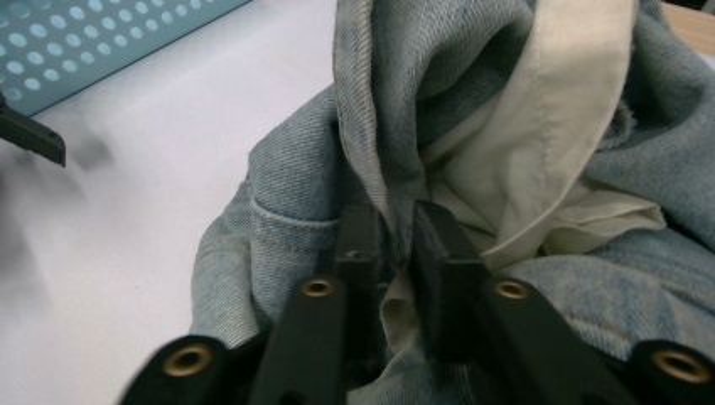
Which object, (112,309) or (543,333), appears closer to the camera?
(543,333)

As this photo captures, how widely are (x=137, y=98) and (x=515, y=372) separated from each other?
34.1 centimetres

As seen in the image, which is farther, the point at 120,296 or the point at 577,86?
the point at 120,296

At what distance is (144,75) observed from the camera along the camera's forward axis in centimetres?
32.0

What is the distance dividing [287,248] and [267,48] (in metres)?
0.264

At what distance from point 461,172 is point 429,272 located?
0.076m

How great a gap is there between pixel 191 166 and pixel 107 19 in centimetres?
16.1

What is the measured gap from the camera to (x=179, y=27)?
33.9 cm

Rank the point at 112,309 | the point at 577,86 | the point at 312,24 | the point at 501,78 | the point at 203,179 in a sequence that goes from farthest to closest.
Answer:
1. the point at 312,24
2. the point at 203,179
3. the point at 112,309
4. the point at 501,78
5. the point at 577,86

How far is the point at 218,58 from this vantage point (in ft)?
1.052

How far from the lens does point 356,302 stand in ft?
0.238

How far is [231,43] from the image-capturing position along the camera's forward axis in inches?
13.08

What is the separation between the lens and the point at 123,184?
248 mm

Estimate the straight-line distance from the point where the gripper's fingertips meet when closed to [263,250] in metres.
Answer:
0.039

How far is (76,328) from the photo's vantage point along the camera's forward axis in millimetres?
192

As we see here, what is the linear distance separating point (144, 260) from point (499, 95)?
205 mm

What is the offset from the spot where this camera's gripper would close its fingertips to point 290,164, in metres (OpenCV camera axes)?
(-0.027, -0.017, -0.010)

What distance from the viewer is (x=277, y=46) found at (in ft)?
1.050

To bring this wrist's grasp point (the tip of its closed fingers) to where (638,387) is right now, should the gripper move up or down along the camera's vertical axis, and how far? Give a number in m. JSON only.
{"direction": "down", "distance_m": 0.020}

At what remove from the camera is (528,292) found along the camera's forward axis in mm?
67

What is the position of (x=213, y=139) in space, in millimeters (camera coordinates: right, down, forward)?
(-103, -45, 263)

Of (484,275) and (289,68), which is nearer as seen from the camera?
(484,275)

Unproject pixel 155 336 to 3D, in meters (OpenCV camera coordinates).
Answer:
(-0.101, 0.068, 0.184)

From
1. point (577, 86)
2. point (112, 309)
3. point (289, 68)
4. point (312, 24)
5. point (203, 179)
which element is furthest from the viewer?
point (312, 24)

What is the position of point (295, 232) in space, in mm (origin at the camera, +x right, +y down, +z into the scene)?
(-18, 9, 108)

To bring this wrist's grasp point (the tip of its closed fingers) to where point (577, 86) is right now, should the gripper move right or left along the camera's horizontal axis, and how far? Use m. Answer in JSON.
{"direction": "right", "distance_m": 0.048}

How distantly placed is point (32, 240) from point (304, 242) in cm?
22.6
